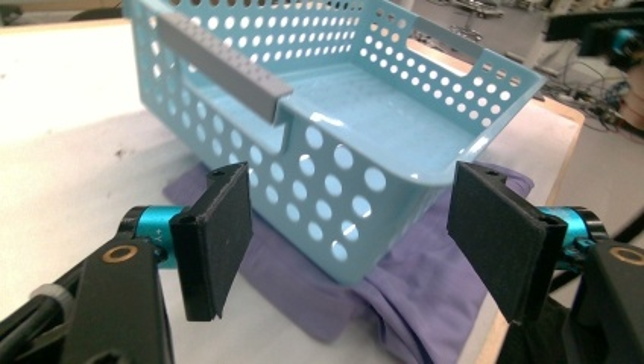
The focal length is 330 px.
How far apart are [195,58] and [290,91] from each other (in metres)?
0.054

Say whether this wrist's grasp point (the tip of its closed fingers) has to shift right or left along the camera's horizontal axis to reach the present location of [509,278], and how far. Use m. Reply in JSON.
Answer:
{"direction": "right", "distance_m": 0.035}

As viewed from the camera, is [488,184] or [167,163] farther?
[167,163]

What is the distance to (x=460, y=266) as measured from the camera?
20.3cm

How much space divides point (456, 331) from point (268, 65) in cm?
26.5

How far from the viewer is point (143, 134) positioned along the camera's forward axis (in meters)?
0.263

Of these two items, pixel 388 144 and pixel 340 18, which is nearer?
pixel 388 144

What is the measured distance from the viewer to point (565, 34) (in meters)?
0.310

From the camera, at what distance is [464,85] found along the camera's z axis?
34.1 cm

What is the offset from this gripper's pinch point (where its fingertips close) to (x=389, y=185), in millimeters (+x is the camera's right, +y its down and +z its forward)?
(15, -1, 10)

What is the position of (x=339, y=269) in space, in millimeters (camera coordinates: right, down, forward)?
(9, 43, 163)

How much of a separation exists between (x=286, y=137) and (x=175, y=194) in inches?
4.50

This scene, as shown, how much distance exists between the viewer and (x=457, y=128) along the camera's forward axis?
0.354m

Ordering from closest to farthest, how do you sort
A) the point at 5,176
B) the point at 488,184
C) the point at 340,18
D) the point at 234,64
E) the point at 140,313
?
the point at 140,313, the point at 488,184, the point at 234,64, the point at 5,176, the point at 340,18

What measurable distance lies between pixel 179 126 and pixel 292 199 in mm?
99

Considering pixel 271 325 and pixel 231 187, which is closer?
pixel 231 187

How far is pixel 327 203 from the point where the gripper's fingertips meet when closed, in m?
0.037

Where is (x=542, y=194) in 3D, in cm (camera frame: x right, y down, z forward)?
(20.7, 1.2, 30.7)

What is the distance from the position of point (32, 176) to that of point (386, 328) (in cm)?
23.7

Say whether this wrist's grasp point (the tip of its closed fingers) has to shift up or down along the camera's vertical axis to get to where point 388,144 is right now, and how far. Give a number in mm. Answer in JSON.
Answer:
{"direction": "up", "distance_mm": 36}

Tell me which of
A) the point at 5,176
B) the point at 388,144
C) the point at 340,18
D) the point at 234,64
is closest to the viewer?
the point at 234,64

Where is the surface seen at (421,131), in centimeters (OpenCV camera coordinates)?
(10.0, -5.1, 33.2)

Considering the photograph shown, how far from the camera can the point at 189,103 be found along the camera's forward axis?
19.0 cm

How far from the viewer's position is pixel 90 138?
24.7 centimetres

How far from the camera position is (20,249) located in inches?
6.84

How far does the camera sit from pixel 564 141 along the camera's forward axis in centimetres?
40.5

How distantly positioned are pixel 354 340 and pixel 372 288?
29 millimetres
